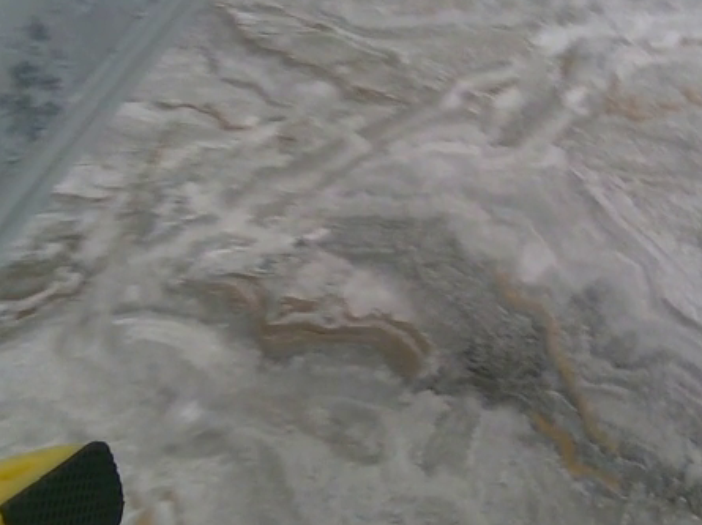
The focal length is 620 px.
I'd like the distance from the camera to the point at <557, 497>. Answer: 6.2 inches.
Quick one: the point at <347, 519> nearer the lens than the point at <309, 92>? Answer: Yes.
How far does the point at <595, 467> lie from the point of view of this shot? Answer: 6.3 inches.
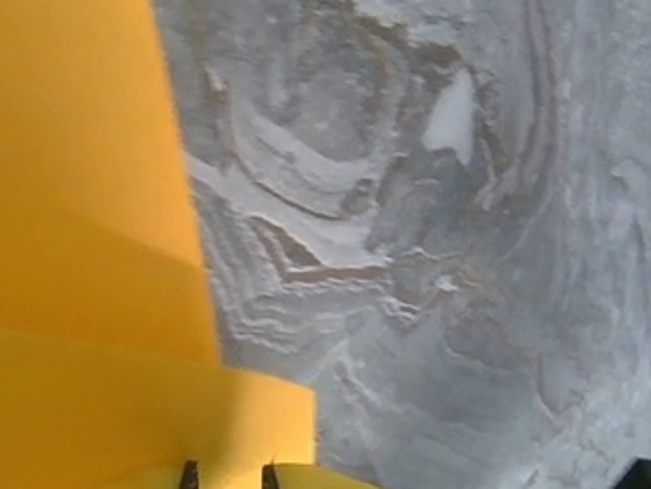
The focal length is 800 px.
I'd like the distance from the camera to the point at <566, 354>. Answer: 10.4 inches.
Quick one: the point at <597, 307> nearer the lens than the point at <142, 67>? Answer: No.
How far does the point at <564, 341> lie from the point of view of this shot? Answer: 10.2 inches.
